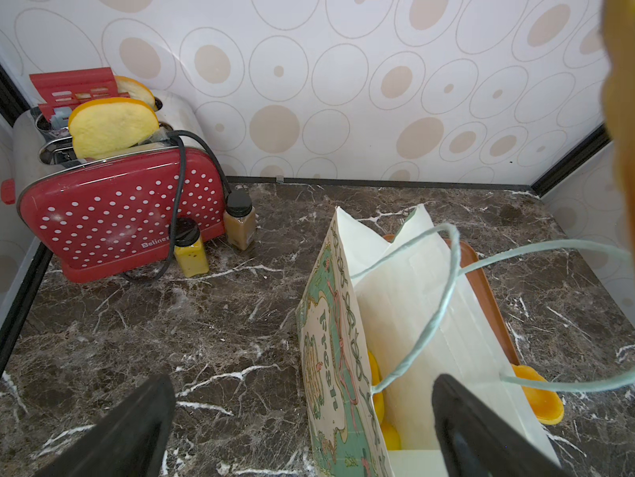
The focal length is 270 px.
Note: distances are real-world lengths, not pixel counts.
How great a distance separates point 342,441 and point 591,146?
87.4cm

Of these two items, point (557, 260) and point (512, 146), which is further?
point (512, 146)

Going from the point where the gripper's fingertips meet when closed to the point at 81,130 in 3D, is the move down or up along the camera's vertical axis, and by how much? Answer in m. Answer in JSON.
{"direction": "up", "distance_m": 0.173}

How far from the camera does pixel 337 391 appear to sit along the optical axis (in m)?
0.24

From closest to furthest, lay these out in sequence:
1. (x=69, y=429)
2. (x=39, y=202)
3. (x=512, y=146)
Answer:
(x=39, y=202), (x=69, y=429), (x=512, y=146)

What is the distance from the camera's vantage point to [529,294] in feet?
1.91

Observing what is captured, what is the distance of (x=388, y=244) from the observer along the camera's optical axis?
0.25 metres

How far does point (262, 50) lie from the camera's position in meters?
0.43

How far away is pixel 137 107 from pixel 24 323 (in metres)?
0.35

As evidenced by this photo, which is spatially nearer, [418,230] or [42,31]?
[418,230]

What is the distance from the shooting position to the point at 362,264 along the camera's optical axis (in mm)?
236

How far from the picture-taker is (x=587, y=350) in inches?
21.21

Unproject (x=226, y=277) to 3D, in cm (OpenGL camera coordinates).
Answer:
(-16.3, -6.4, -46.4)

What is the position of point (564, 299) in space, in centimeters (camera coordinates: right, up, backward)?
(51.3, -11.9, -59.3)

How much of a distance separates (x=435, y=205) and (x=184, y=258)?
22.46 inches

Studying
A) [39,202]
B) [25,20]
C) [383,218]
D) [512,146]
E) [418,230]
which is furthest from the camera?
[512,146]

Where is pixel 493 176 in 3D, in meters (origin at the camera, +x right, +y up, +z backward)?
(0.484, 0.160, -0.771)

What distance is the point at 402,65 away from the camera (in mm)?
493

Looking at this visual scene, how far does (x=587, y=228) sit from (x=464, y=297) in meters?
0.75

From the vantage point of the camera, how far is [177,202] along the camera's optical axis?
0.35 metres

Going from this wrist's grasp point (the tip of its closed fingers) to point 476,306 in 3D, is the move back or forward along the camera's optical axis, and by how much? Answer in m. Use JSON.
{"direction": "forward", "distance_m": 0.125}

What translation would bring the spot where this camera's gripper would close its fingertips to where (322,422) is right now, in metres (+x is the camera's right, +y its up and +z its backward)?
(0.011, -0.142, -0.204)

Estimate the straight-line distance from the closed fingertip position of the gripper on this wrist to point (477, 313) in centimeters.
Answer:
18.0

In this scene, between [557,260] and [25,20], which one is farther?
[557,260]

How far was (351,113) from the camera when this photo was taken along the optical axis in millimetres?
555

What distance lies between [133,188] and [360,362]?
0.33 metres

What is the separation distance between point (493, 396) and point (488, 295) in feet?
1.33
